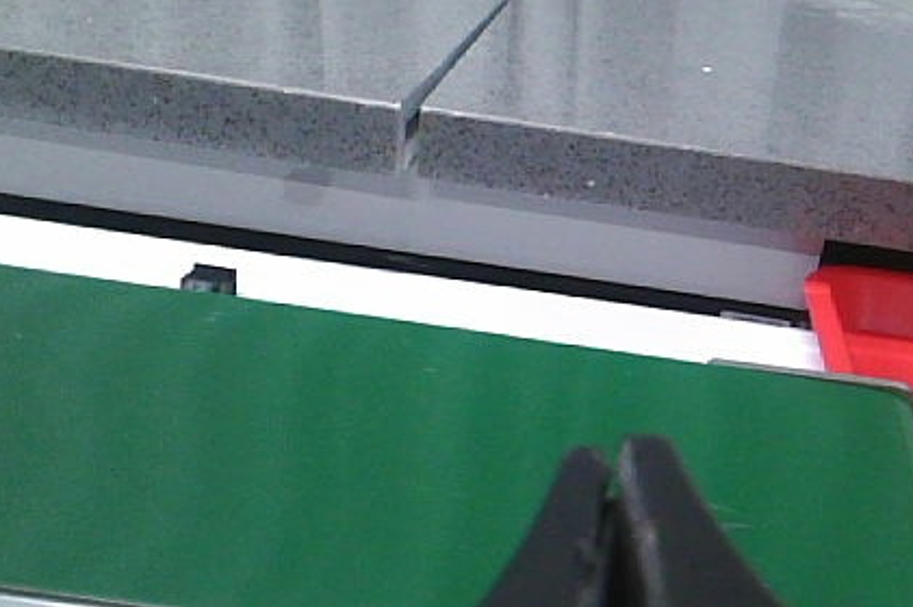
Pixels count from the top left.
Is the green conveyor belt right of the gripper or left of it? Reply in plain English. Looks like left.
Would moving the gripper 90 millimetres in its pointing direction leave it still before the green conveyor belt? Yes.
